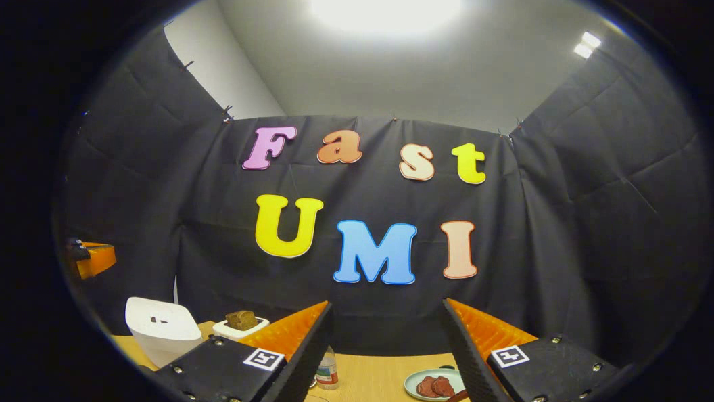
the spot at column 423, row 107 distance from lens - 2413 mm
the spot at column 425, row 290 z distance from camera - 818 mm
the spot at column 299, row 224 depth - 972 mm
